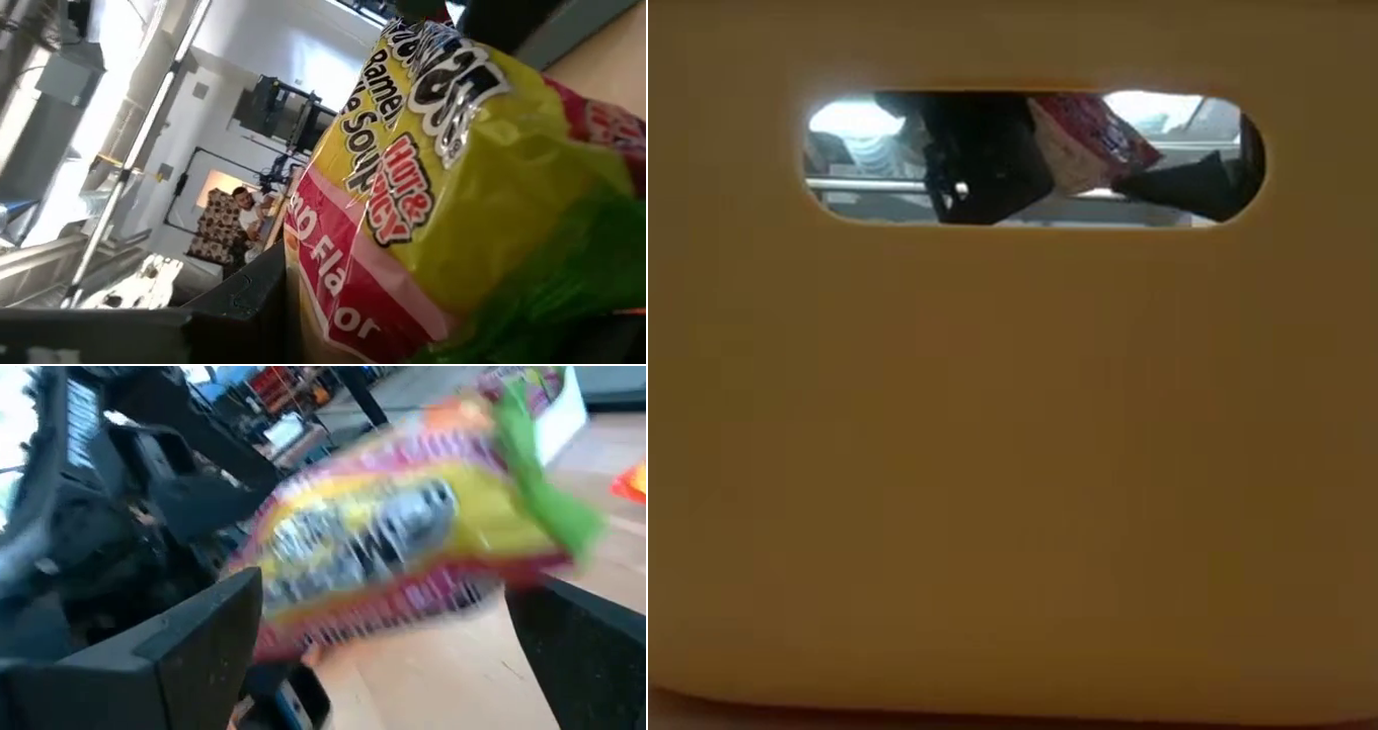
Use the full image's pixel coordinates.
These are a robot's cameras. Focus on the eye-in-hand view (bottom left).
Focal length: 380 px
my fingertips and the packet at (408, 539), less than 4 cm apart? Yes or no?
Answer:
Yes.
